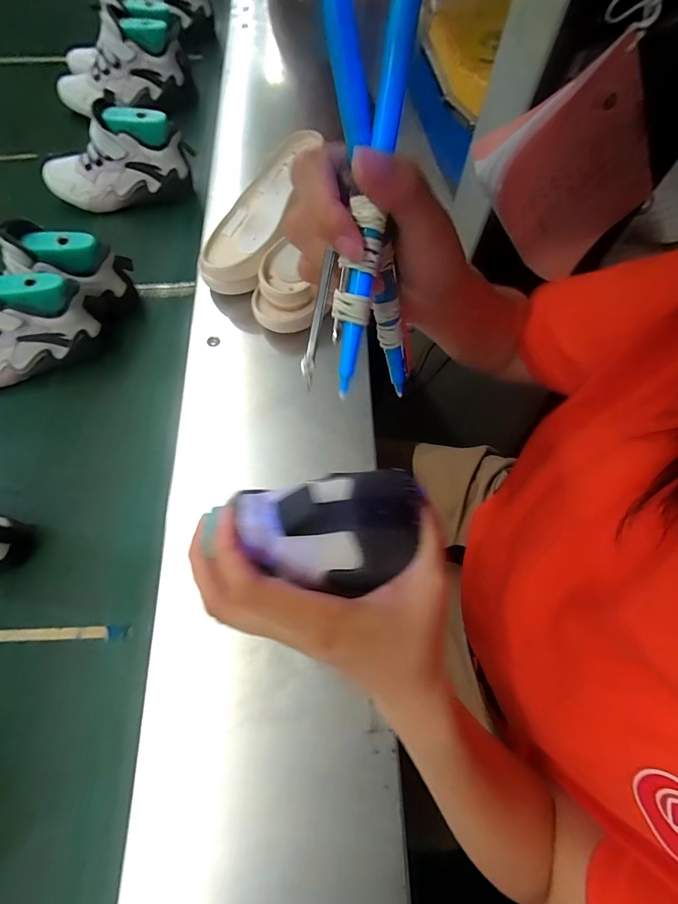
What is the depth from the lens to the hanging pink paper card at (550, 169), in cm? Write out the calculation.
Edges: (476, 176), (639, 54)
True span across the line of sight ~ 19.5 cm
Span in pixels = sqrt((639 - 476)**2 + (176 - 54)**2) = 204 px
Focal length ~ 380 px
Depth = focal length * true span / span in pixels = 380 * 19.5 / 204 = 36.3 cm
